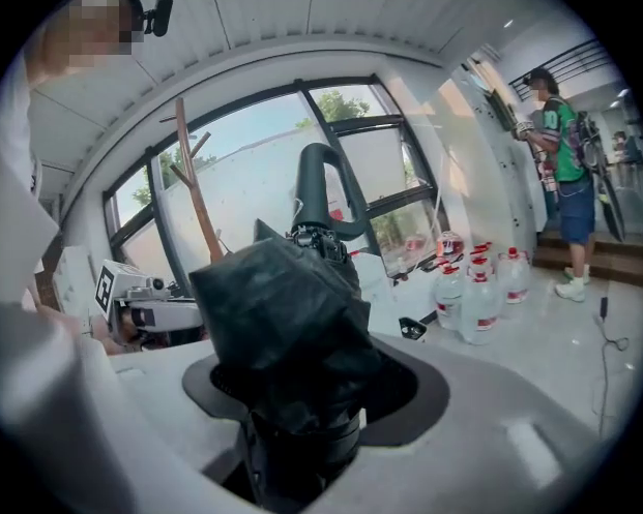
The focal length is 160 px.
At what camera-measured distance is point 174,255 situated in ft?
3.56

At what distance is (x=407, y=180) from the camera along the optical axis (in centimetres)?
145.9

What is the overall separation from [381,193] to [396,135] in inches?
29.32

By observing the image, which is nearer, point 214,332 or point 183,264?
point 214,332

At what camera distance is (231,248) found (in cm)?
122.8

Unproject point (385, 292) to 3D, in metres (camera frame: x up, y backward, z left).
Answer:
(-0.178, -0.754, -0.326)

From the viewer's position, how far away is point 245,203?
1.21 metres

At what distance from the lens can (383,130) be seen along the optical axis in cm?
134.0

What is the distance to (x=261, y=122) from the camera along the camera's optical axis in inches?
45.52

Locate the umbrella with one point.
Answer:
(286, 336)

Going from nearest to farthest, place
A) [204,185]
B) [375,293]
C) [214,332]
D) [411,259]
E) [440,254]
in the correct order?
[214,332] < [375,293] < [204,185] < [440,254] < [411,259]

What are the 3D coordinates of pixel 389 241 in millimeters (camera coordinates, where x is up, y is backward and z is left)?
(158, -1528, -699)

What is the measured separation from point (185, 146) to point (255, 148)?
1.07m

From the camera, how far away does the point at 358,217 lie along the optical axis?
0.439ft

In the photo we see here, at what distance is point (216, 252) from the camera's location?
373 millimetres

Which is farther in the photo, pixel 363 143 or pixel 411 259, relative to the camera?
pixel 411 259

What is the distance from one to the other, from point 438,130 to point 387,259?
1.34m

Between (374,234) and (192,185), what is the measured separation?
124.1 centimetres

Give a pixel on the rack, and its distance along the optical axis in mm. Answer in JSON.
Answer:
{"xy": [193, 185], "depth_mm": 342}
